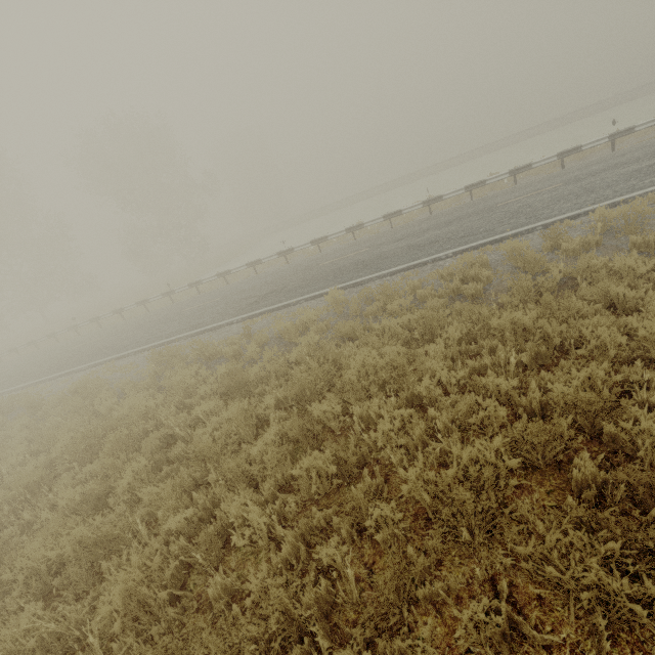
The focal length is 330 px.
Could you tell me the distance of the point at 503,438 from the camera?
346 cm

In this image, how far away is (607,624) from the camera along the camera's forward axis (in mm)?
2311

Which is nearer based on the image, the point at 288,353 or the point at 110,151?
the point at 288,353

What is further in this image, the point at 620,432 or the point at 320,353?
the point at 320,353

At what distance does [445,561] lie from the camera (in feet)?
10.0

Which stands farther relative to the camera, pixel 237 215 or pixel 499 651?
pixel 237 215

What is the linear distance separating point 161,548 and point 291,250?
15747mm

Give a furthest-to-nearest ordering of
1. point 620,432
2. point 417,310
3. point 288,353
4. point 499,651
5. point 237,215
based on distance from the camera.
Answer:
1. point 237,215
2. point 288,353
3. point 417,310
4. point 620,432
5. point 499,651

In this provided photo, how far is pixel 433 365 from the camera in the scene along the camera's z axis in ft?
16.8

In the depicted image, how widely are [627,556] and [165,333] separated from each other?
14.5 m

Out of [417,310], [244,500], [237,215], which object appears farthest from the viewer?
[237,215]

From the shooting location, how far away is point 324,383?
244 inches

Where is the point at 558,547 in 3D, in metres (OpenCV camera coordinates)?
(1.57, 1.49, 2.22)

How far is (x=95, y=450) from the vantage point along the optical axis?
22.9 feet

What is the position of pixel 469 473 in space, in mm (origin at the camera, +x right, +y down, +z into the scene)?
(1420, 1461, 3281)

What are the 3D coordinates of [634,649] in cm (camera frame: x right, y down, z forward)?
(206, 217, 220)

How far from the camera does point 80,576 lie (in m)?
4.14

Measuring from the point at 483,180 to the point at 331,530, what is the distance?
1655cm

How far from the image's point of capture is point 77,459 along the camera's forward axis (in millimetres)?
7285

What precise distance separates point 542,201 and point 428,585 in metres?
12.2
